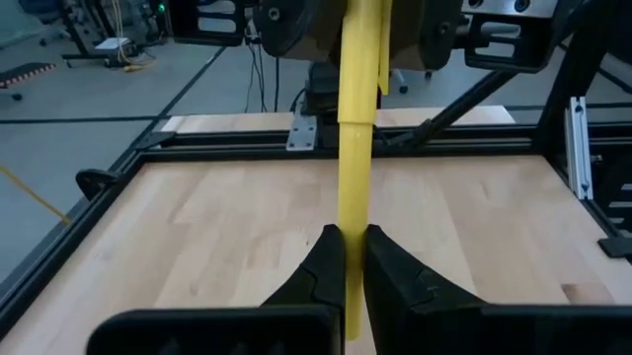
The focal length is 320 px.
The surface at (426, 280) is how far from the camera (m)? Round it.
0.07 m

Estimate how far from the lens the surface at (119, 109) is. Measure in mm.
2836 mm

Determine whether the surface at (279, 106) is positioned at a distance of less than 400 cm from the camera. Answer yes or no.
Yes

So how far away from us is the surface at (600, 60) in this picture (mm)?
439 mm

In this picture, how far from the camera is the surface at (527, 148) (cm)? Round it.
54 cm

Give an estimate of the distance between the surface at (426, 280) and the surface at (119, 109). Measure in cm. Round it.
337 cm

